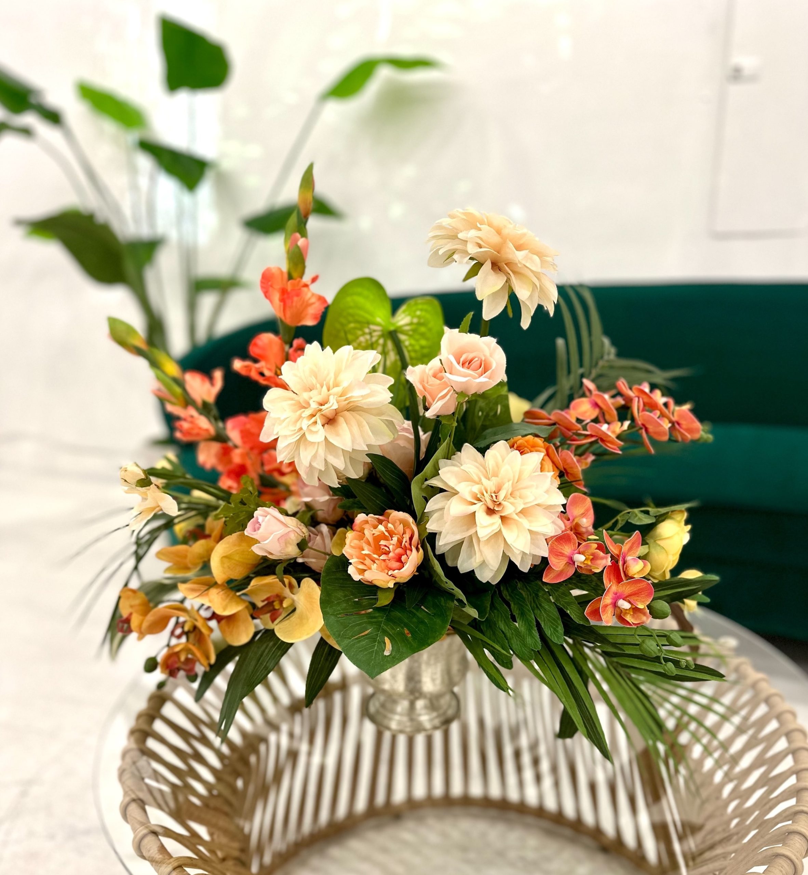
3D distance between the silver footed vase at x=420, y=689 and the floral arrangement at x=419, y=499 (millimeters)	307
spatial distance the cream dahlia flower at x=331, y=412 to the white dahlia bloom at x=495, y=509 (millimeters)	182
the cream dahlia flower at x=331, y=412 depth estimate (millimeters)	996
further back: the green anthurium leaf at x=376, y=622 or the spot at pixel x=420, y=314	spot at pixel x=420, y=314
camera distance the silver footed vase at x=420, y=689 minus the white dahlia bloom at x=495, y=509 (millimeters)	239
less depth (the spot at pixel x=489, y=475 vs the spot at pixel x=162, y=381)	spot at pixel x=489, y=475
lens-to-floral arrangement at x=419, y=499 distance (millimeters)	1038
